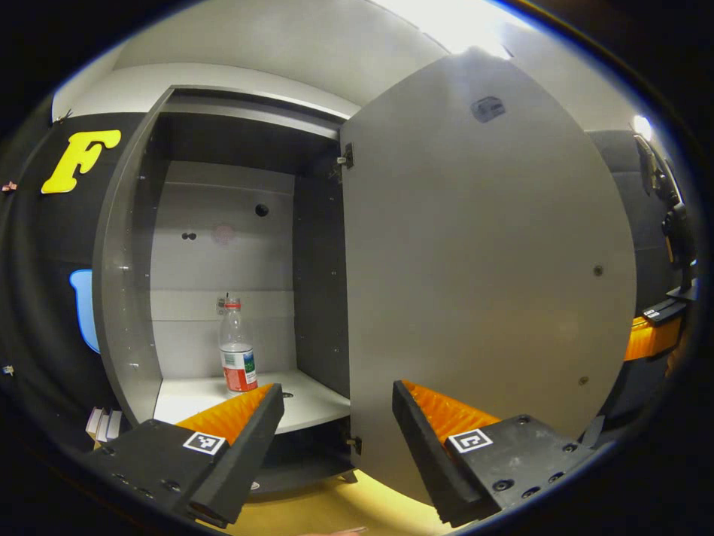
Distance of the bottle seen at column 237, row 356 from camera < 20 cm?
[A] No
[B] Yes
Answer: [A]
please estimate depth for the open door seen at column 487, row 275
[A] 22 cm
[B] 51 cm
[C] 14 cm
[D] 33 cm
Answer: [A]
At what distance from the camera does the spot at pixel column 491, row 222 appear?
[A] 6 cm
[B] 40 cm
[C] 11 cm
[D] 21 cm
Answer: [D]
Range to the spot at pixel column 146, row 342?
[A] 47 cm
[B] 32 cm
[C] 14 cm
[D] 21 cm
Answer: [B]
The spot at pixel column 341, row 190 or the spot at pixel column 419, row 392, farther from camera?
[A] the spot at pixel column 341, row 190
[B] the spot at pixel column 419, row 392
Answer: [A]
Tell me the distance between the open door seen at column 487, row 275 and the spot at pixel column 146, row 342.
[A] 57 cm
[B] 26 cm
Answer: [A]
